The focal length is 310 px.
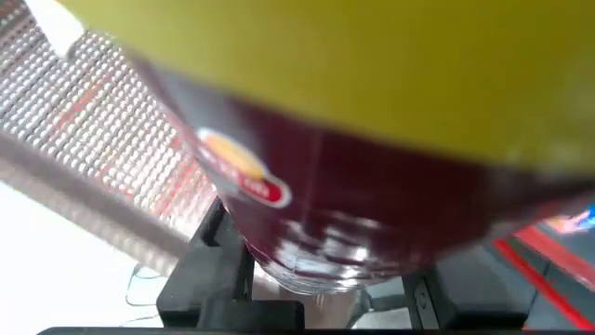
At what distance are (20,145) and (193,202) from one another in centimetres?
20.9

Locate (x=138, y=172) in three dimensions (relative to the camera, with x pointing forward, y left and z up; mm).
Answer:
(374, 192, 0)

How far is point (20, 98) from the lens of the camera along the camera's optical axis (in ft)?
1.263

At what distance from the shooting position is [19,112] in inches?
14.95

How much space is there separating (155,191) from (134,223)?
0.144ft

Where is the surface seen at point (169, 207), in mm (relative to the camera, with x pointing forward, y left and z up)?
(367, 151, -40)

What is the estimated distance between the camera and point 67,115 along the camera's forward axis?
384mm

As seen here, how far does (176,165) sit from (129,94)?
0.392 ft

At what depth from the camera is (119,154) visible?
377 millimetres

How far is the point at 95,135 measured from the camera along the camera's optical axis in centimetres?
38.1

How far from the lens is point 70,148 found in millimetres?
372

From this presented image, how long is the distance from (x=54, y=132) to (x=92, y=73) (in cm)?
8.9

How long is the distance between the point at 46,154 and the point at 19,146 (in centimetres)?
2.6

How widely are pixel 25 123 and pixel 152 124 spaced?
0.148 m

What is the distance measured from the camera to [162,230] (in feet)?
1.142

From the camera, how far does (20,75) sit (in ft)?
1.288

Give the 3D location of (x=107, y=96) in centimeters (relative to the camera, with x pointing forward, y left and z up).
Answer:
(39.8, 24.5, 9.9)

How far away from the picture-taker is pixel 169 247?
1.108ft
